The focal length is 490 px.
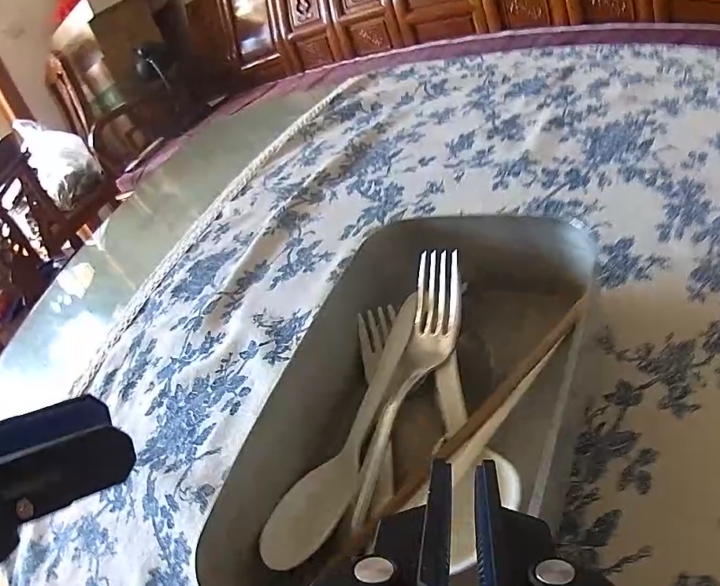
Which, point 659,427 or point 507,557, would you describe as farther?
point 659,427

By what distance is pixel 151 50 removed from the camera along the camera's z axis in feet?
5.159

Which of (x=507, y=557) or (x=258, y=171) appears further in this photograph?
(x=258, y=171)

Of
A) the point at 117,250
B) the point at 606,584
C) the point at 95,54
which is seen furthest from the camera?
the point at 95,54

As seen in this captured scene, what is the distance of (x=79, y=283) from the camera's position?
62.7 centimetres

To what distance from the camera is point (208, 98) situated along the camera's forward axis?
5.944ft

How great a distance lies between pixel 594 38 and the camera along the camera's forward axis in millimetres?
885

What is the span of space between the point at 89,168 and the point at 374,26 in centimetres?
114.8

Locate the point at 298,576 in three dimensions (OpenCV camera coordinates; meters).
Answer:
(-0.032, 0.118, 0.181)

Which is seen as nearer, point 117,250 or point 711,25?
point 117,250

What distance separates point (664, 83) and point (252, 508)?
0.520 metres

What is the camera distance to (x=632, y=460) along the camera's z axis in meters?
0.169

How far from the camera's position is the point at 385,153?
0.474 m

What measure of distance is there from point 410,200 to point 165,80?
1629 mm

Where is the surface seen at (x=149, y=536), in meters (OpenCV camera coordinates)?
(-0.135, 0.138, 0.247)

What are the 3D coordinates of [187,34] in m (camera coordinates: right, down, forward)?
(-0.770, -1.084, 1.746)

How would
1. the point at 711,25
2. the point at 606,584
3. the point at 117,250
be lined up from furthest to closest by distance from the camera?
1. the point at 711,25
2. the point at 117,250
3. the point at 606,584

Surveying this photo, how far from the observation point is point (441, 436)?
216 mm

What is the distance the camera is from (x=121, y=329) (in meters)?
0.447

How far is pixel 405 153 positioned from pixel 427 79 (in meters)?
0.234

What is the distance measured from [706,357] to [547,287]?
9.3cm

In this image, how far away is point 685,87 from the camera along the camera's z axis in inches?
15.06
